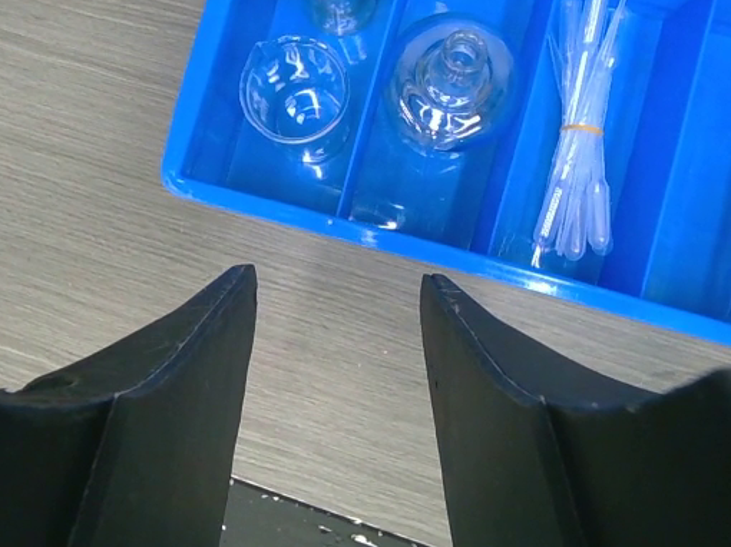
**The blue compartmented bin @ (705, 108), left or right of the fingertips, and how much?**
9.0 in right.

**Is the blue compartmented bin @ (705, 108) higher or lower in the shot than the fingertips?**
Higher.

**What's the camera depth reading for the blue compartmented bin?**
13.8 in.

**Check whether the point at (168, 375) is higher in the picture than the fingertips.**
No.

